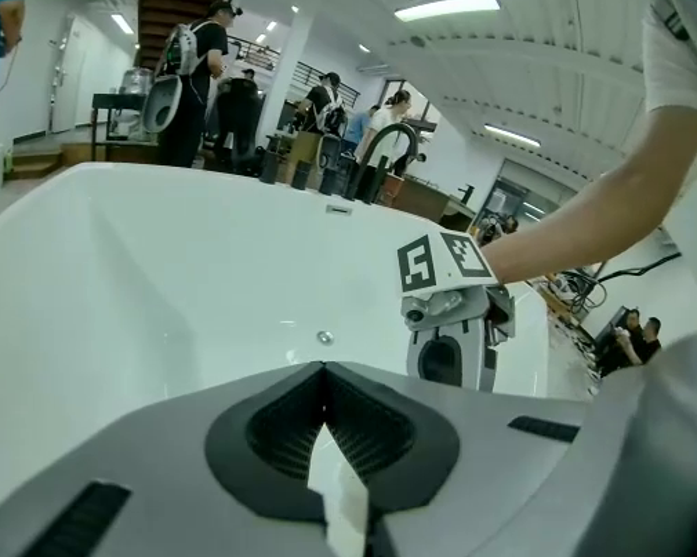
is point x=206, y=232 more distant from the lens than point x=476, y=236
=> No
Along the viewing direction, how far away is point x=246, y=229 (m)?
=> 0.51 m
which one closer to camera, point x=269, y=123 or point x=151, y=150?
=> Point x=151, y=150
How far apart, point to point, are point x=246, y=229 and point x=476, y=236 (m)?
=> 5.63 m
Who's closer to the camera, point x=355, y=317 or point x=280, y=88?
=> Point x=355, y=317
